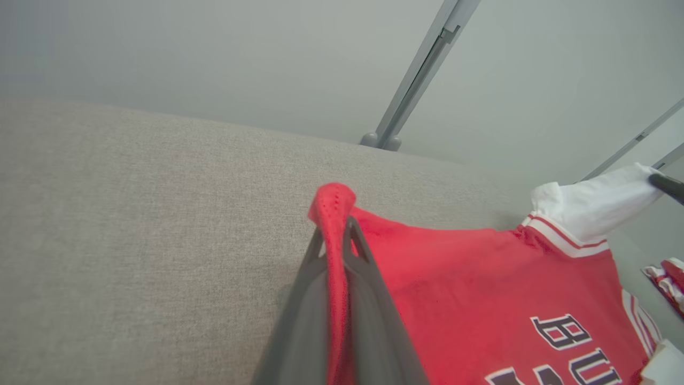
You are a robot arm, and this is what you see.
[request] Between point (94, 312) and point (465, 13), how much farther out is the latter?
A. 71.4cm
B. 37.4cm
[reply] B
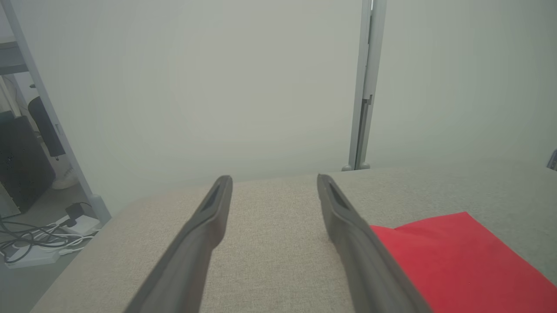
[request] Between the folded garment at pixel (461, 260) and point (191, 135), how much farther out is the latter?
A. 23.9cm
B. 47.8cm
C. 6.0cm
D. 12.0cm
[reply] B
